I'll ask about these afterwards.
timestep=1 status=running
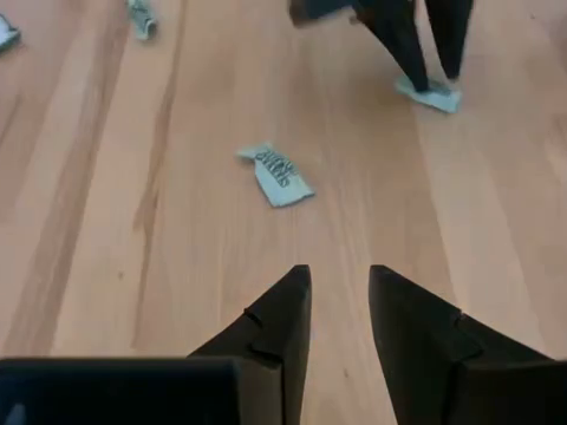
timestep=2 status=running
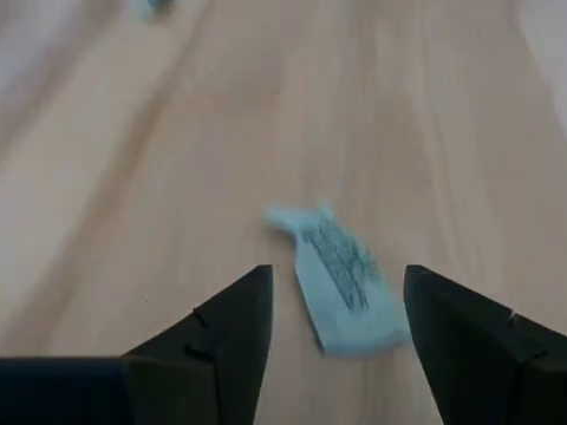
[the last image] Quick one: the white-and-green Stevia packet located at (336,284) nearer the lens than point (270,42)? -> Yes
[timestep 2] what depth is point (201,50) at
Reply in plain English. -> About 19.4 cm from the camera.
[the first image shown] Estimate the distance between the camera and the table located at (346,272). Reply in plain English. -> Its depth is about 23.0 cm.
